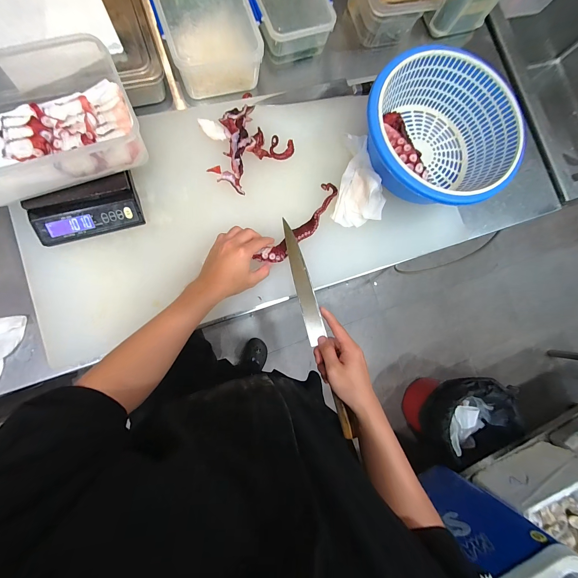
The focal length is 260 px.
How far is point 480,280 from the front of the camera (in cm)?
143.1

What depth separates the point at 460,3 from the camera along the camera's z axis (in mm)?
537

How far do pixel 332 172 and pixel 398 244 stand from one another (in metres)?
0.20

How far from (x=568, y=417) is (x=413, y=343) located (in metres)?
0.62

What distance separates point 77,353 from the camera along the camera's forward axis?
0.42 m

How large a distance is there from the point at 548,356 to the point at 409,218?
70.84 inches

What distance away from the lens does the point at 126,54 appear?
44.1 cm

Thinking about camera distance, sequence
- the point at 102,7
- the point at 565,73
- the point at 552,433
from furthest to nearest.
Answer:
the point at 552,433, the point at 565,73, the point at 102,7

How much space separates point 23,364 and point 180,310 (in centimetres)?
31.1

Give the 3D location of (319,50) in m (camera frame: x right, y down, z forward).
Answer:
(0.065, -0.512, 0.551)

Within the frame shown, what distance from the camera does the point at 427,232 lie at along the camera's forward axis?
1.783ft

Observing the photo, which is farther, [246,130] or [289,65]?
[289,65]

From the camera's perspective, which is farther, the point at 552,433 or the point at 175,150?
the point at 552,433

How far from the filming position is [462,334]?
1.49m

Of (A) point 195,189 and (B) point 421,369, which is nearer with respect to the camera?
(A) point 195,189

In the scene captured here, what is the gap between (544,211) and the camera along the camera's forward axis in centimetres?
61.8

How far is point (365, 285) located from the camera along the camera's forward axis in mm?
1406

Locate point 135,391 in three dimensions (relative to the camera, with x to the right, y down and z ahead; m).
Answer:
(-0.187, 0.124, 0.317)

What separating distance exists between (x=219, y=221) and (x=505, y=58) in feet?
2.50

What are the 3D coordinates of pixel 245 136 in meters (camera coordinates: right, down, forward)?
(-0.082, -0.288, 0.484)

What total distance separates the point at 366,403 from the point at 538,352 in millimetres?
1877

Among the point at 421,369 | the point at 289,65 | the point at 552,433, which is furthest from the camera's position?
the point at 421,369

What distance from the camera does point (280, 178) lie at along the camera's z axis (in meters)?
0.49
